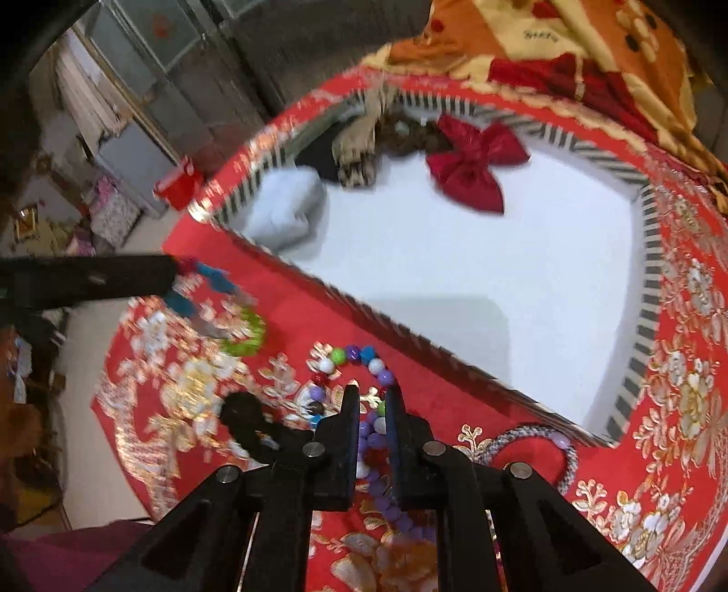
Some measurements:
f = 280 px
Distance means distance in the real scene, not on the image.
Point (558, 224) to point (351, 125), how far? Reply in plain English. The direct distance between point (558, 224) and point (351, 125) works out to 19.1 cm.
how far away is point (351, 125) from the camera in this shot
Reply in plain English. The depth at point (351, 125) is 20.2 cm.
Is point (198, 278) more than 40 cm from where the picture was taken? Nope.
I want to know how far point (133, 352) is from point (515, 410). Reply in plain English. The distance of point (133, 352) from point (515, 410) is about 37.0 cm.
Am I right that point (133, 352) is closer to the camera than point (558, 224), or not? Nope.
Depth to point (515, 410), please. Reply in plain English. The depth of point (515, 410) is 13.7 cm.
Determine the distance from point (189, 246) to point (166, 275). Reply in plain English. The distance of point (189, 246) from point (166, 275) is about 22.0 cm.
